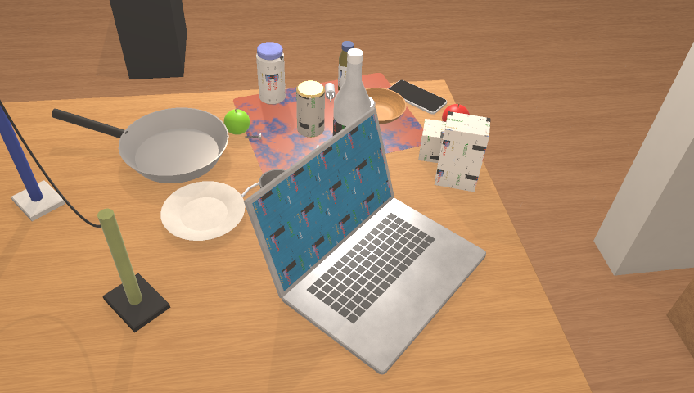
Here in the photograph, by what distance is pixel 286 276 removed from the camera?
3.533 ft

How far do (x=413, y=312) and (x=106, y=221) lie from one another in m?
0.540

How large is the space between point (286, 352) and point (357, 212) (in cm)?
31.8

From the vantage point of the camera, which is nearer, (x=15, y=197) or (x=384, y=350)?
(x=384, y=350)

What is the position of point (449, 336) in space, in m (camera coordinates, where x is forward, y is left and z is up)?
(1.052, -0.182, -0.247)

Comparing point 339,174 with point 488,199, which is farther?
point 488,199

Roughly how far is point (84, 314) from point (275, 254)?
0.355m

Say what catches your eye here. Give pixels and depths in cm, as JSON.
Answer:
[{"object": "can", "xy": [310, 108], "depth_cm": 136.4}, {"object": "box", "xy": [462, 151], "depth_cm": 124.6}, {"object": "laptop", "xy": [357, 247], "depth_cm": 117.1}, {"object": "plate", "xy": [202, 210], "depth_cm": 123.7}]

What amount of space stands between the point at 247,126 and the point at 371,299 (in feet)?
1.813

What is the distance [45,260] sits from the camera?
3.716ft

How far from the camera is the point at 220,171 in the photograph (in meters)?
1.331

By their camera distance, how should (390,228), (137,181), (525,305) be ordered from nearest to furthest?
(525,305) < (390,228) < (137,181)

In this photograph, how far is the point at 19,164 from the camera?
1149 mm

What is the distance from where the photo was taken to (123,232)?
119.2cm

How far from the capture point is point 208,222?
3.986 ft

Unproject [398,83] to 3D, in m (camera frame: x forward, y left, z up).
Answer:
(1.592, -0.137, 0.301)

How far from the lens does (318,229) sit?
111.5cm

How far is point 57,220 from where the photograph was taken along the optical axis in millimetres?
1206
